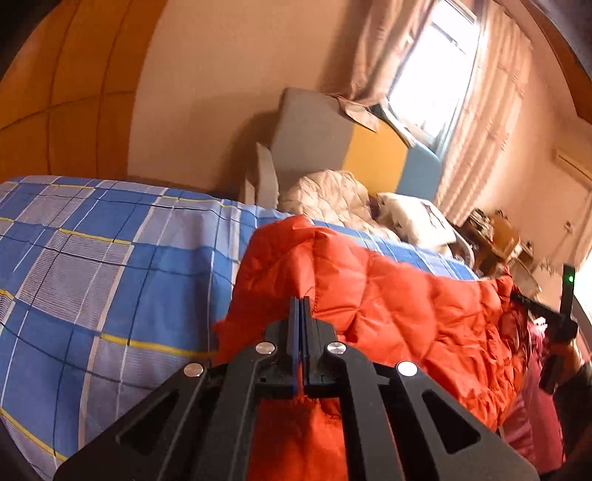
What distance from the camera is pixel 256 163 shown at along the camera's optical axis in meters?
0.809

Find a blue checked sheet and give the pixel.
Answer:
[96, 259]

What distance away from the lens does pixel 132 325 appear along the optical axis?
0.191 metres

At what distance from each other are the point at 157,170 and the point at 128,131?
0.348 meters

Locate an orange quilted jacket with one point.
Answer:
[399,307]

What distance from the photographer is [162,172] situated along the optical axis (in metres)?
1.252

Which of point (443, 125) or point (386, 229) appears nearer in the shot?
point (386, 229)

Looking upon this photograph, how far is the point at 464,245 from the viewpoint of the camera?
108.2 cm

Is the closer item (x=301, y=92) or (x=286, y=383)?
(x=286, y=383)

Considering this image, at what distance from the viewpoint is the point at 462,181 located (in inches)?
52.94

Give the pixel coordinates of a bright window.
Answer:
[433, 66]

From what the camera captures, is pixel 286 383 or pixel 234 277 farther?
pixel 234 277

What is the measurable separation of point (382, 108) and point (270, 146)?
2.260ft

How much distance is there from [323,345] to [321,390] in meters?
0.020

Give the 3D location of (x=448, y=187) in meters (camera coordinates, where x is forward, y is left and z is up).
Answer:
(1.369, -1.122, 0.452)

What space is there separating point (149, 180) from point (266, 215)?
4.214 feet

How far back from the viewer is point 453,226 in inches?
66.17

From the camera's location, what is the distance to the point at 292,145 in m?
0.986

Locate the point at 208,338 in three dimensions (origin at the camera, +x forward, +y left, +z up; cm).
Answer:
(22.0, 9.5, -9.8)

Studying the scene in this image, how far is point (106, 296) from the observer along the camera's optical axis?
19.8 centimetres
